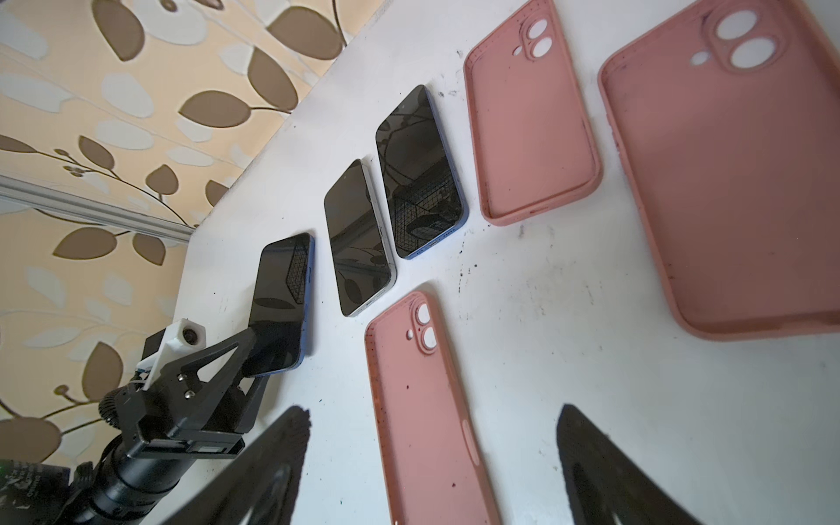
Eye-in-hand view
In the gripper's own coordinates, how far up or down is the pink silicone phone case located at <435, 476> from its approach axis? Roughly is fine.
11 centimetres down
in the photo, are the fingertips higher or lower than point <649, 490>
higher
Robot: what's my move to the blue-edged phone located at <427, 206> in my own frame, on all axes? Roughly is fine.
0 centimetres right / 1 centimetre up / 17 centimetres forward
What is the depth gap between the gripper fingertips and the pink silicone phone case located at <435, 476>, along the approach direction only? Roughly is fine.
5 centimetres
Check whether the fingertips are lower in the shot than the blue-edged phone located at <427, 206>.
yes
